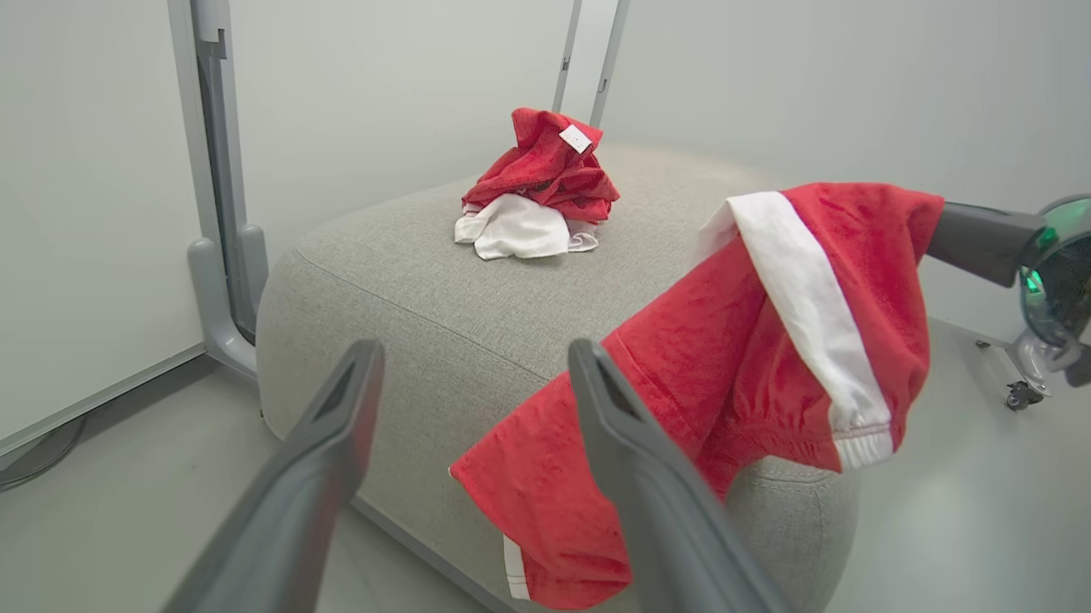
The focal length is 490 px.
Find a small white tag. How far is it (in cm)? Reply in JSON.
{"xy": [570, 134], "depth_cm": 42.7}
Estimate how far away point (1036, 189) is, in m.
0.967
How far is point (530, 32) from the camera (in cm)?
119.1
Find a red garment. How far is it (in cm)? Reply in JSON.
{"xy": [544, 171], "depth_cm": 44.2}
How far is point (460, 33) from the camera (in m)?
0.968
